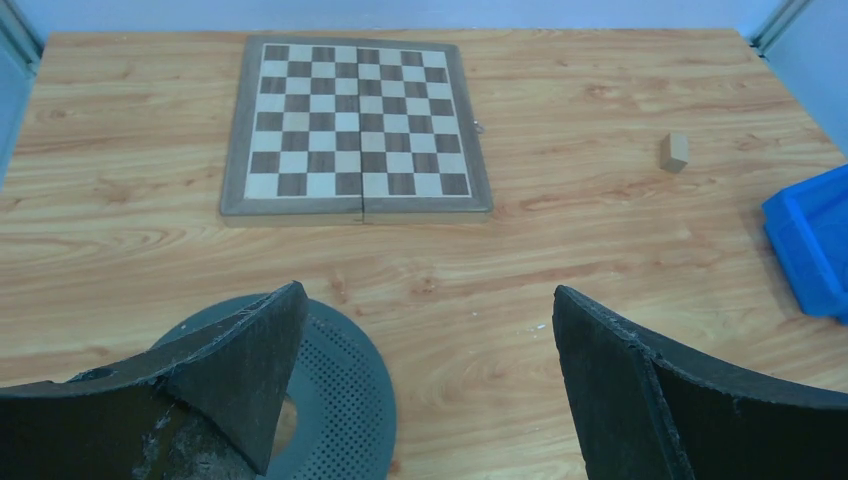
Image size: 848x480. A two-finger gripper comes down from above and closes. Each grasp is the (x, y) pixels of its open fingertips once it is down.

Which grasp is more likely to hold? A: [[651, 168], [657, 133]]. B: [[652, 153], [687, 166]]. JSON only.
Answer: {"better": "B", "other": "slips"}

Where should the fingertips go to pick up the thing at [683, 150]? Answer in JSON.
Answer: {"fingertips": [[649, 138], [692, 163]]}

